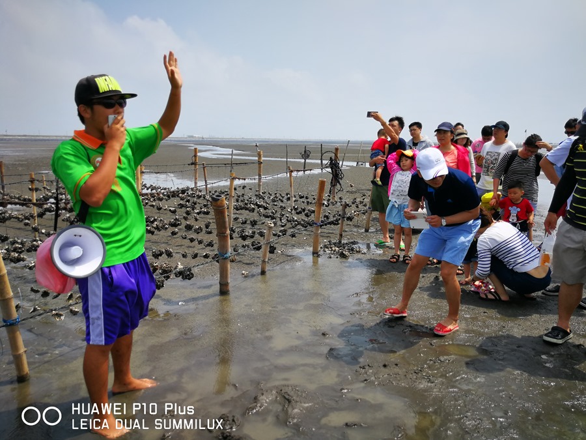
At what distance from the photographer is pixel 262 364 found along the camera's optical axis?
3621mm

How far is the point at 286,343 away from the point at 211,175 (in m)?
19.5

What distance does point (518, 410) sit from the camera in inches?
117

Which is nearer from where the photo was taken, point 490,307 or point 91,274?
point 91,274

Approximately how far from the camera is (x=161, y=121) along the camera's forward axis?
2.90 meters

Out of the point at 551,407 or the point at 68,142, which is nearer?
the point at 68,142

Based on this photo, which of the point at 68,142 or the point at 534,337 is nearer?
the point at 68,142

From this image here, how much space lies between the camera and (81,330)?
14.1 ft

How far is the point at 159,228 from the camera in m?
8.93

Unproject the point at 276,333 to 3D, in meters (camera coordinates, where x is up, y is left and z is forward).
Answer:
(-1.23, 0.18, 4.24)

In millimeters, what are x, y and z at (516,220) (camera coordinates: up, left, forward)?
(0, -3336, 5836)

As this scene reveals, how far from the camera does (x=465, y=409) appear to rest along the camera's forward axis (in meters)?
2.97

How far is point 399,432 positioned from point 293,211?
9016mm

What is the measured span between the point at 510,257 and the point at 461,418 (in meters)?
2.76

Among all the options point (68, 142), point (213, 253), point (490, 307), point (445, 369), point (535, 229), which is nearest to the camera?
point (68, 142)

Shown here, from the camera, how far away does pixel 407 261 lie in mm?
6789

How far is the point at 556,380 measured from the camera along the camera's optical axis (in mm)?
3400

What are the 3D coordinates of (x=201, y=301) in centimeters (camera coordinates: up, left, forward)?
(-106, 119, 508)

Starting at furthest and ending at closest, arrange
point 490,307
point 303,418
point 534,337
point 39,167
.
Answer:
point 39,167 → point 490,307 → point 534,337 → point 303,418

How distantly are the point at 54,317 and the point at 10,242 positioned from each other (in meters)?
4.31

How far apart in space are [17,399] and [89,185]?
2109 mm

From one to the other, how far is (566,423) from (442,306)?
2245 millimetres

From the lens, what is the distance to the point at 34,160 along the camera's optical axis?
2820 cm
